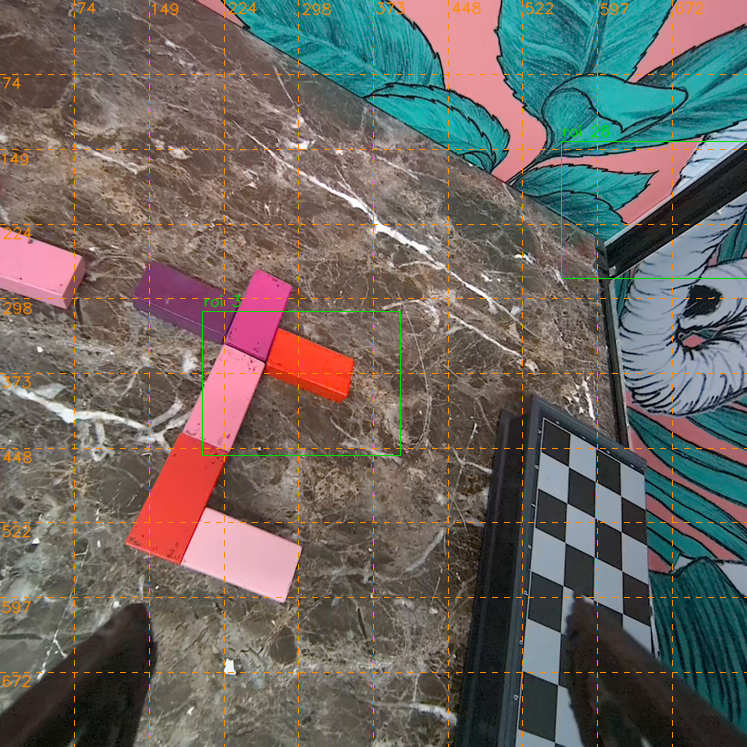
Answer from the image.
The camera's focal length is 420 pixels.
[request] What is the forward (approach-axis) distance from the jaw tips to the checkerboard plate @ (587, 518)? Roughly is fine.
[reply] around 18 centimeters
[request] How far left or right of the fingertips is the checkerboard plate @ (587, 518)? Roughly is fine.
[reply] right by 17 centimeters
